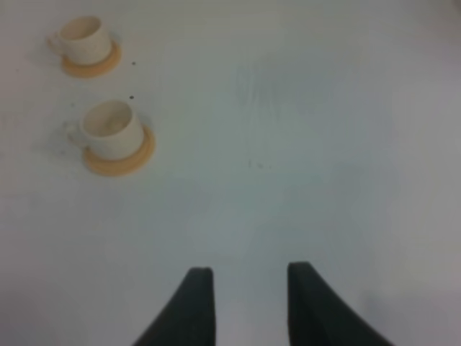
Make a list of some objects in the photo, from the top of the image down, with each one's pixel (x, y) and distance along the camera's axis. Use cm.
- white cup: [84, 40]; 54.1 cm
- round wooden coaster: [113, 60]; 58.1 cm
- white cup: [112, 130]; 47.8 cm
- round wooden coaster: [116, 168]; 46.4 cm

